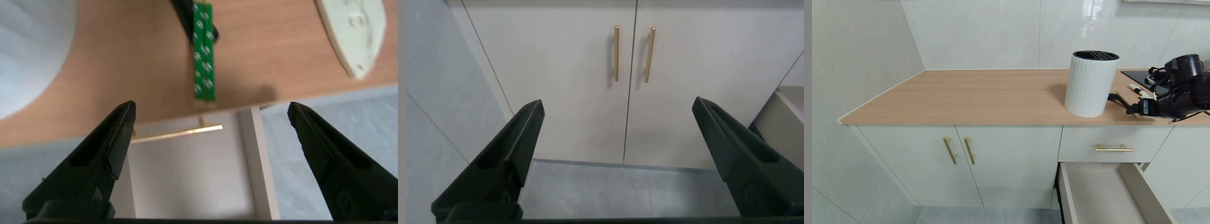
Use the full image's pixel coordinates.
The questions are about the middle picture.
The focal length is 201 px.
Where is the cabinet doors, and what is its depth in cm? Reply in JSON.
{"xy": [686, 93], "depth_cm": 56.1}
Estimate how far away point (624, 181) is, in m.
0.91
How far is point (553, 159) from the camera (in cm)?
86.3
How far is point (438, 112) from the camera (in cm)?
44.6
